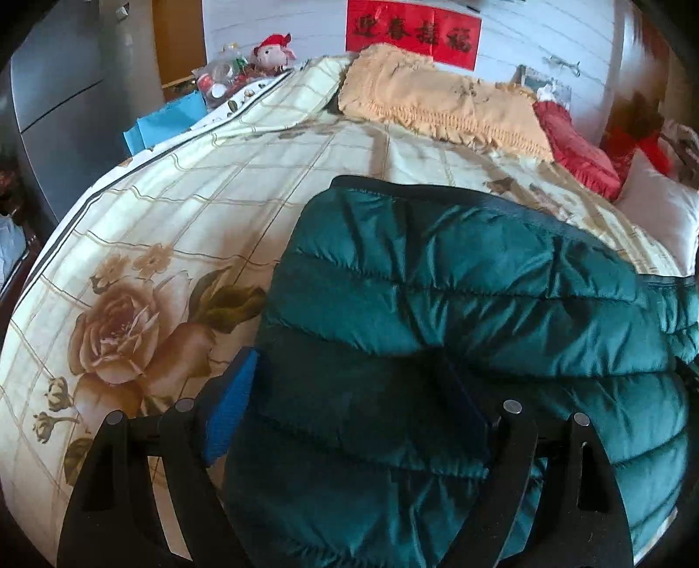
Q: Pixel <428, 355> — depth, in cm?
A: ~9.9 centimeters
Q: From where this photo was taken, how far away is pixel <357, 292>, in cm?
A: ~10.8 centimeters
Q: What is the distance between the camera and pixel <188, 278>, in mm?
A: ~223 millimeters
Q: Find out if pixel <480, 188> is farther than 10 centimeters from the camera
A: yep
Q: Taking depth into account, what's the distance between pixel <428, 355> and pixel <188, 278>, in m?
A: ~0.221 meters
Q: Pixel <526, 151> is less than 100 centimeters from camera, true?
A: yep
